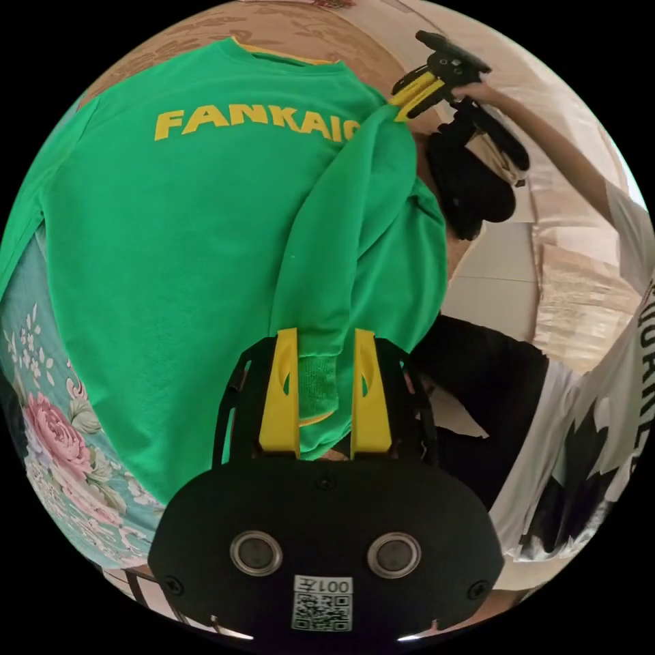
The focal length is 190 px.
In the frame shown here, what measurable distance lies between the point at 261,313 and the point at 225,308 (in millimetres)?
29

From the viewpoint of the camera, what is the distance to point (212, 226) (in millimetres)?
113

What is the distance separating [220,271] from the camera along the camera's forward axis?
0.404 ft

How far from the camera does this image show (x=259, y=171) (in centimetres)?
12.1

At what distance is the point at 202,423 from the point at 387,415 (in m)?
0.149

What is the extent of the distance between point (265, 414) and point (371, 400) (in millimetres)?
45

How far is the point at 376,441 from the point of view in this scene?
6.4 cm

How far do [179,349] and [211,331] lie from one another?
2.9 cm

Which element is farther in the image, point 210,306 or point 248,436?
point 210,306

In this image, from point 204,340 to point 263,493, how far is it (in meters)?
0.118

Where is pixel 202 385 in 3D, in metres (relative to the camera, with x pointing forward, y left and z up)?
(0.126, 0.101, -0.040)

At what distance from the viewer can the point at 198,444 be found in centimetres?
12.7

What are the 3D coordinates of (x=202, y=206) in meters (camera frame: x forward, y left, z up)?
(0.105, 0.097, 0.095)

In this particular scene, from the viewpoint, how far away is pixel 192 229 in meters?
0.105

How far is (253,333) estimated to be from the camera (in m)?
0.146

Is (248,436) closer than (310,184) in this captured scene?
Yes

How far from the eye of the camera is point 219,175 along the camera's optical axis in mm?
105

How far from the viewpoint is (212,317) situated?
0.125m

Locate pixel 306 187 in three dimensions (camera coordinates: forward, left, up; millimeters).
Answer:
(145, 23, 132)

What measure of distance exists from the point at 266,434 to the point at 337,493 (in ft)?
0.113

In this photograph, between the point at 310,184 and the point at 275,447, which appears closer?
the point at 275,447
